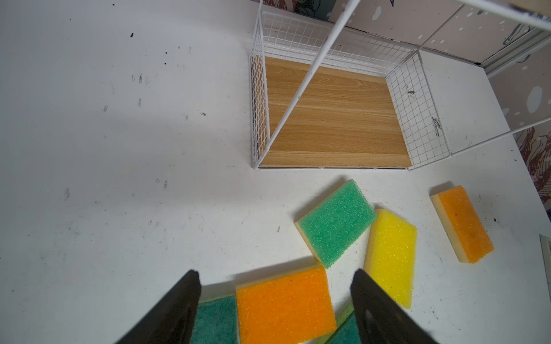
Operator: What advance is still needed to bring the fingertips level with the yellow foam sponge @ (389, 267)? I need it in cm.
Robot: roughly 12.8 cm
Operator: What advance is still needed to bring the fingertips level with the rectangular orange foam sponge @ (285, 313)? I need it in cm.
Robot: roughly 7.0 cm
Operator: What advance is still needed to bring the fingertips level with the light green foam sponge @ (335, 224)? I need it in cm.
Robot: roughly 15.3 cm
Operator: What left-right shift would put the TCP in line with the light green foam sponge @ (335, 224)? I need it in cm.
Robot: right 9.1 cm
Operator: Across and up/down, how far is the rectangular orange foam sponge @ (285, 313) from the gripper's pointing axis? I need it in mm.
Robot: right 15 mm, down 158 mm
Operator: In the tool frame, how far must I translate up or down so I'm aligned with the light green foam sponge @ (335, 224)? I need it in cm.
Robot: down 10.5 cm
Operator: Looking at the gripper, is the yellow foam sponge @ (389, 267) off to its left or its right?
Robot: right
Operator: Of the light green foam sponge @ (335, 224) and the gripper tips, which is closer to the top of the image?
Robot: the light green foam sponge @ (335, 224)
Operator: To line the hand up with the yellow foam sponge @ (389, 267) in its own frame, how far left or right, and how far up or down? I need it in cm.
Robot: right 16.9 cm, down 16.0 cm
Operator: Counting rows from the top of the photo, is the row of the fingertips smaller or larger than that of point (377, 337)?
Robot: smaller
